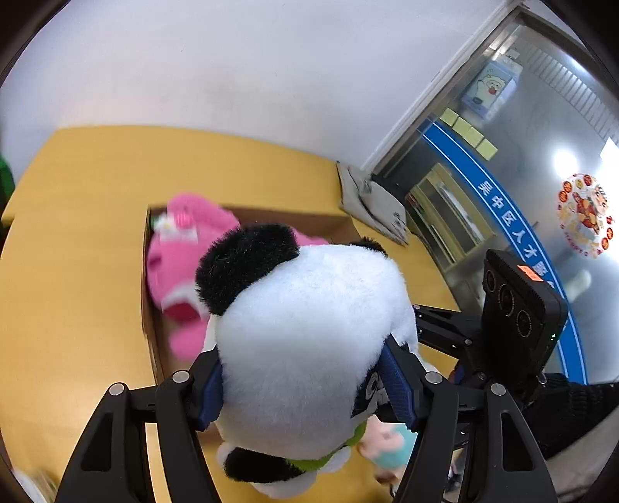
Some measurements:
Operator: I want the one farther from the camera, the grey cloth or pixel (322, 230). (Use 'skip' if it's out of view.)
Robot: That's the grey cloth.
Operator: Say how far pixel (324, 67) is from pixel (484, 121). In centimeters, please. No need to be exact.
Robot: They're about 70 centimetres apart.
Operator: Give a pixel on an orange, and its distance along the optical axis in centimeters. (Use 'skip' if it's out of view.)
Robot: skip
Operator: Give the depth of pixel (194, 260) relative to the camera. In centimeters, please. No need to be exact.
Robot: I'd estimate 26 centimetres.
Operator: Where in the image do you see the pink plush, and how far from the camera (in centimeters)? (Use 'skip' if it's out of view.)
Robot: (182, 267), 26 centimetres
